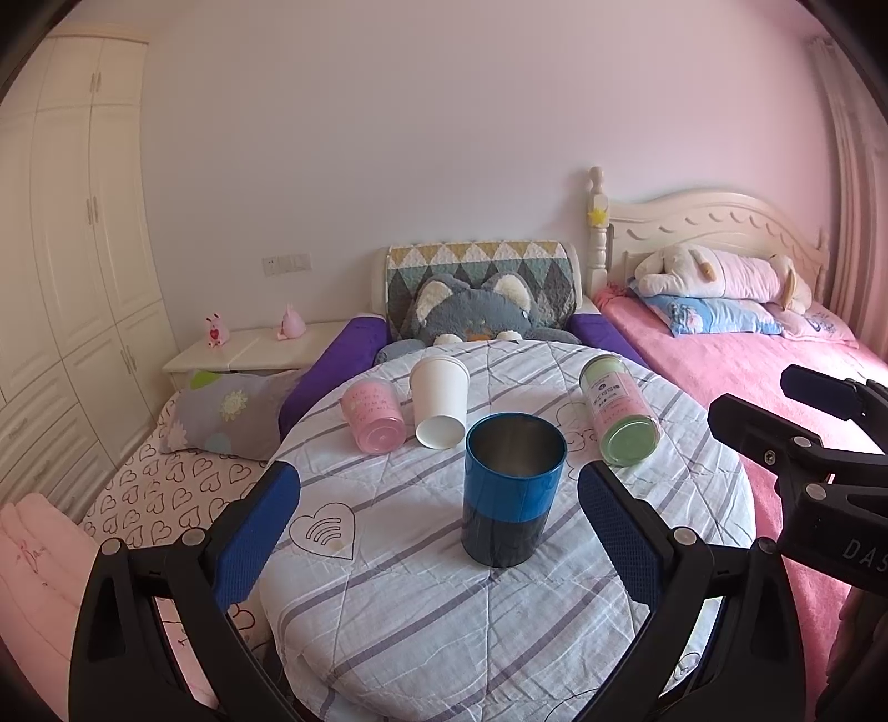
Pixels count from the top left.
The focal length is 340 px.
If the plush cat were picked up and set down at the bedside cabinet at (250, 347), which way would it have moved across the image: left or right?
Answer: Left
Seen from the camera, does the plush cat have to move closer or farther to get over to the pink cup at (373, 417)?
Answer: Closer
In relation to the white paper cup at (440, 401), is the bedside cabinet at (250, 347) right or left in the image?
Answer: Left
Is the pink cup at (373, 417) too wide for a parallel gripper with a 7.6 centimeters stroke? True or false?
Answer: False
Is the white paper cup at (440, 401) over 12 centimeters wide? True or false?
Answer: False
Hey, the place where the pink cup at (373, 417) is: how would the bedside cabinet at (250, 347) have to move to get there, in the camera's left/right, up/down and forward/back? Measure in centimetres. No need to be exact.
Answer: 73 centimeters to the right; 13 centimeters down; 97 centimeters back
